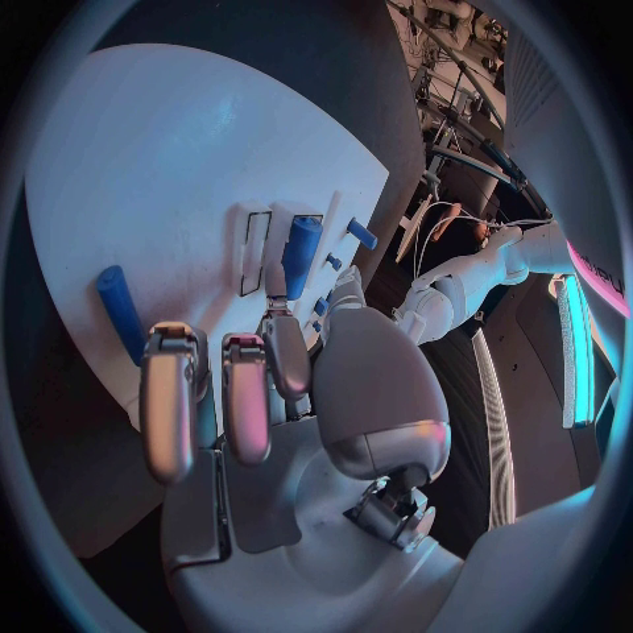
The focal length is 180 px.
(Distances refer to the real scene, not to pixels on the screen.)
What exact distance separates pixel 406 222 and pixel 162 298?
66.67 inches

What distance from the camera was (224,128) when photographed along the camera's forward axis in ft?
0.213

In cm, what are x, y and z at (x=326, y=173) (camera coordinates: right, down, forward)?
(1.4, -10.7, 14.6)

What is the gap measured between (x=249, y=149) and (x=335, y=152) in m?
0.091

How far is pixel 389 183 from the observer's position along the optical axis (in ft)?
0.959

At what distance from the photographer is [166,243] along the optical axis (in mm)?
74

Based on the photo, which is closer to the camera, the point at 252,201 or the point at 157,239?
the point at 157,239

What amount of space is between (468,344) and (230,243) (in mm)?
3229

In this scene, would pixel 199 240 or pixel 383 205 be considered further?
pixel 383 205

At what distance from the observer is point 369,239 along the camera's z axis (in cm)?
21.7

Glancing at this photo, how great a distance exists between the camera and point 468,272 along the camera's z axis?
0.956 feet

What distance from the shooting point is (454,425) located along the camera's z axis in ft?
3.382

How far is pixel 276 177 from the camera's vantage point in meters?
0.109

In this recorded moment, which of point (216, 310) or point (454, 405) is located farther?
point (454, 405)

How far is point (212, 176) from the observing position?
0.076 metres

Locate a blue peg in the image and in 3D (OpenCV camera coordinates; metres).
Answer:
(302, 255), at (-0.007, -0.039, 0.138)

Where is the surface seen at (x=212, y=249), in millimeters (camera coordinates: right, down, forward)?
(-64, -34, 102)

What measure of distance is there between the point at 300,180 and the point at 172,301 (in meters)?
0.119
